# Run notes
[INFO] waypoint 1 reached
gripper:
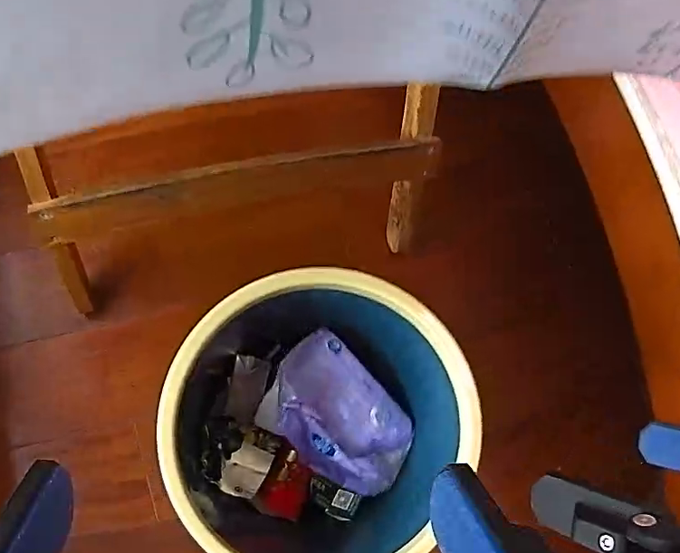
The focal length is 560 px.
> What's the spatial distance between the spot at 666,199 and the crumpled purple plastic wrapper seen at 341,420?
Around 40.6 cm
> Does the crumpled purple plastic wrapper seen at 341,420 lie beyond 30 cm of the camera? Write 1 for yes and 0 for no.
1
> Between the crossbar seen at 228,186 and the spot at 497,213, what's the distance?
Around 41.4 cm
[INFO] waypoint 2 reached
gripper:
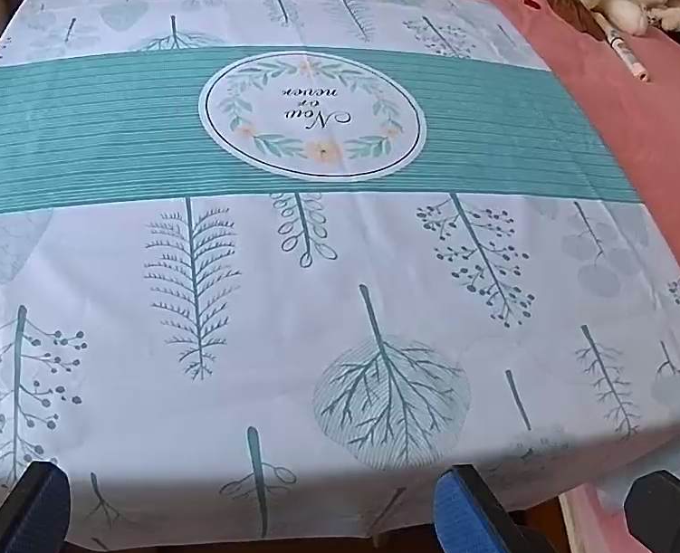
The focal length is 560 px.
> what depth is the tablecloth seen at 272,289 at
Around 36.6 cm
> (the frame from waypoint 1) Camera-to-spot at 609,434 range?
Around 73.3 cm
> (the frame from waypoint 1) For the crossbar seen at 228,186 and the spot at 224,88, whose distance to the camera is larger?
The crossbar seen at 228,186
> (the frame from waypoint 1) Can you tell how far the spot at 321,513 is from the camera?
Around 52.9 cm
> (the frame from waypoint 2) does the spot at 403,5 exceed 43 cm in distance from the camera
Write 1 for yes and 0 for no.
1
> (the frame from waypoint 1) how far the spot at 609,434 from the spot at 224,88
Around 77.3 cm
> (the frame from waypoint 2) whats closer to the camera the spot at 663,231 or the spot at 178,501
The spot at 178,501
